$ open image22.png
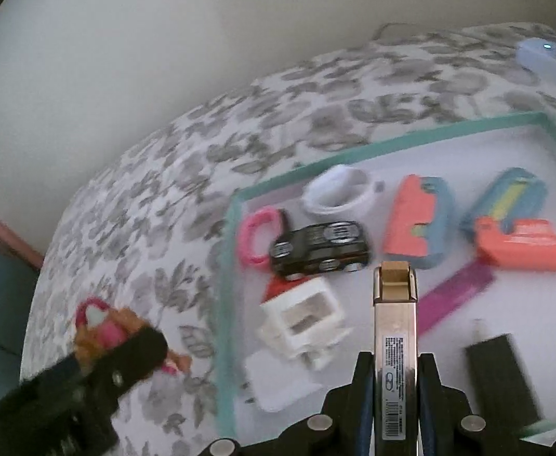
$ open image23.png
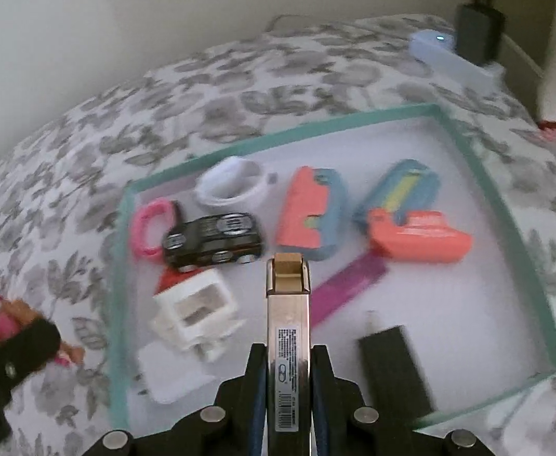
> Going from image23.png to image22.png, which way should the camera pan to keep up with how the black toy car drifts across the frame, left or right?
Right
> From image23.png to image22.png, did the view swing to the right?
No
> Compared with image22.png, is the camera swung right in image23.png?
Yes
